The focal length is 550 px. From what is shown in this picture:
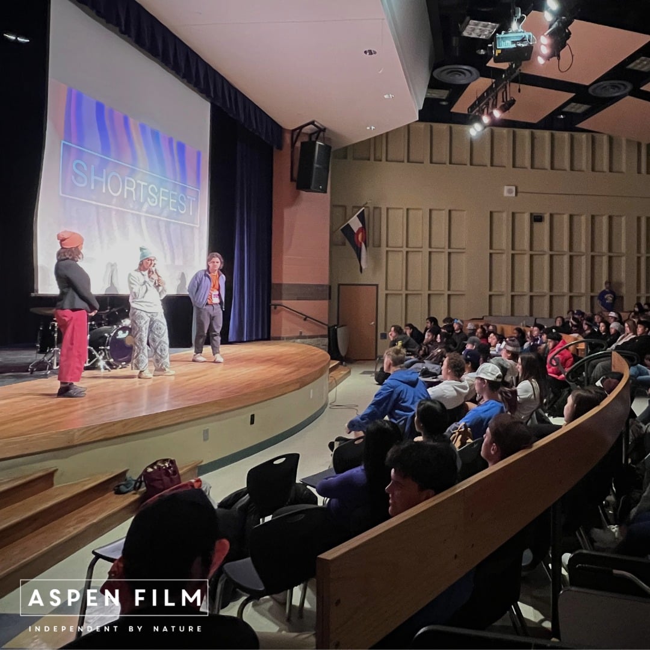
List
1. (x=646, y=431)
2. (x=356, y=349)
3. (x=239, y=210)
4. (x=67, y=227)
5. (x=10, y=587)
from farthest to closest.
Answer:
(x=356, y=349) > (x=239, y=210) > (x=67, y=227) > (x=646, y=431) > (x=10, y=587)

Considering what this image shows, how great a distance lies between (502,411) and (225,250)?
629 cm

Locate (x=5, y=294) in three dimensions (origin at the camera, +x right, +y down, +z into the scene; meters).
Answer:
(-2.73, -0.26, 4.66)

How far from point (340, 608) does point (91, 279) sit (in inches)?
201

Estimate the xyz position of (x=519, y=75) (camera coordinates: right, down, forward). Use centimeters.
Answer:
(336, -431, 944)

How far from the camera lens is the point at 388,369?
3.85 metres

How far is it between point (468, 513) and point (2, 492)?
2497mm

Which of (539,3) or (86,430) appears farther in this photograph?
(539,3)

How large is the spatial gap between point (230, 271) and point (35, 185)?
4.32 metres

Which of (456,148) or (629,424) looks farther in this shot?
(456,148)

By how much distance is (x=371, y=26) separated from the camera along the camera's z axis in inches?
235

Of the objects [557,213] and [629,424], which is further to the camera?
[557,213]

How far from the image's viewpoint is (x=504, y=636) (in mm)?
1067

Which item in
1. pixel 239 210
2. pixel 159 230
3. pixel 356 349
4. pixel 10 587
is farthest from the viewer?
pixel 356 349

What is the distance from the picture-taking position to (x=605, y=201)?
1255cm

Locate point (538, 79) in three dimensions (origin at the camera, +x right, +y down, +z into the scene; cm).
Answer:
(379, -435, 969)

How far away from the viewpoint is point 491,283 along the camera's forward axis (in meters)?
12.3

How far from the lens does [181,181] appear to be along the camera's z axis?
6.84 metres

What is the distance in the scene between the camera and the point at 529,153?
40.5ft

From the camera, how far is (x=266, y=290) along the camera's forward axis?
32.9 ft

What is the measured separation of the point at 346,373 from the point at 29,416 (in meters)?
6.40

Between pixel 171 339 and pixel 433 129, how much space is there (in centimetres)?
775

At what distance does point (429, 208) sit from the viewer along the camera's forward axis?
12.1 meters
